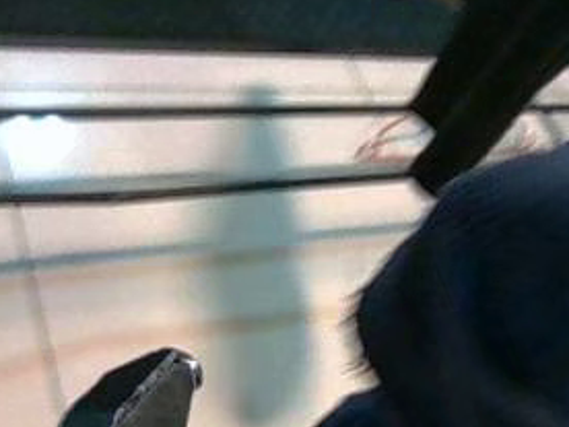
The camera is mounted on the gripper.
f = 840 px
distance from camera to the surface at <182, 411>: 10.5 cm
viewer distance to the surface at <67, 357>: 87.6 cm
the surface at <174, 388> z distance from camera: 10.3 cm
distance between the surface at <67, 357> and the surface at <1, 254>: 14.2 cm
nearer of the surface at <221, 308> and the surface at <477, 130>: the surface at <477, 130>
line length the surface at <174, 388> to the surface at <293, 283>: 92.2 cm
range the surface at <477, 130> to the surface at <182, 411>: 71.5 cm
